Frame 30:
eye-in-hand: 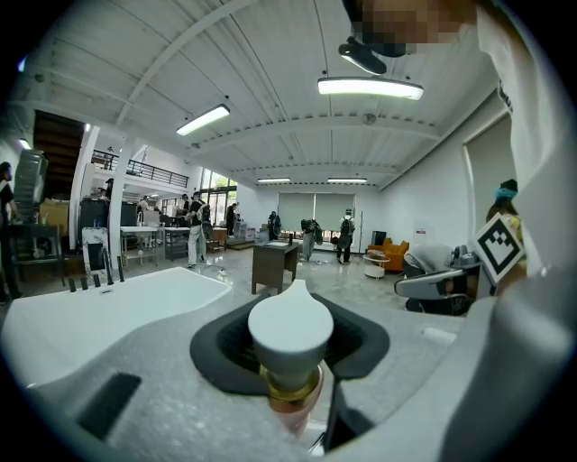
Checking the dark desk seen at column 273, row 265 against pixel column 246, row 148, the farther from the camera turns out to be pixel column 246, row 148.
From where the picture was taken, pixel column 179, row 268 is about 1.14m away.
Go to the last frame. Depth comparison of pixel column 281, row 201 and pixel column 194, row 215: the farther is pixel column 281, row 201.
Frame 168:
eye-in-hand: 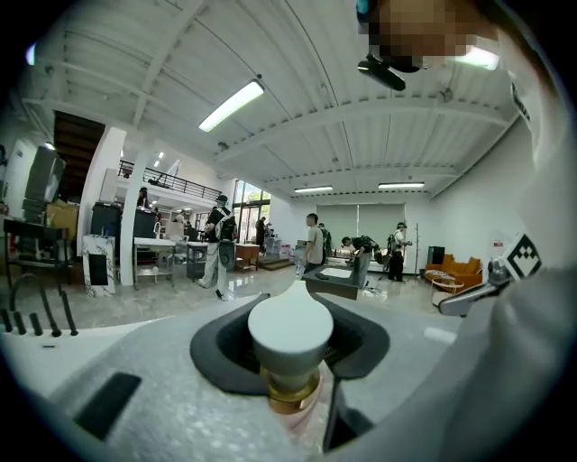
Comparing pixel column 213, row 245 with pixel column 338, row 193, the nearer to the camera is pixel column 213, row 245.
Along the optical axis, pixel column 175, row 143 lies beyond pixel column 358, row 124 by 0.27m.
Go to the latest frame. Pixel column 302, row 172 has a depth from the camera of 3.63m.
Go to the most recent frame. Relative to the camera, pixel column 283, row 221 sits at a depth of 5.96m.
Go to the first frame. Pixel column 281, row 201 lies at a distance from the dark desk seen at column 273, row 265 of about 4.72m.
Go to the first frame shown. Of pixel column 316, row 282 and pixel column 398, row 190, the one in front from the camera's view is pixel column 316, row 282.
